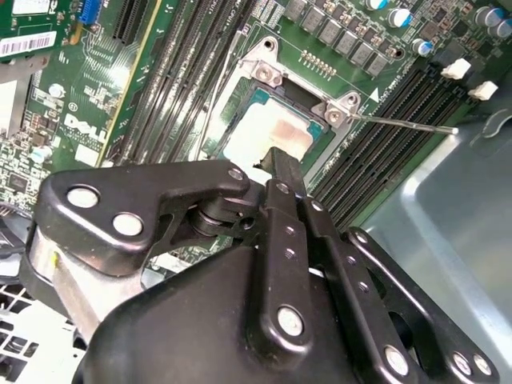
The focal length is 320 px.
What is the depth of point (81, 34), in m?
0.17
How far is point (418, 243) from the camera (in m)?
0.18
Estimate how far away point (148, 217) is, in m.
0.07
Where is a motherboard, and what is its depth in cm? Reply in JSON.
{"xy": [146, 82], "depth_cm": 17.2}
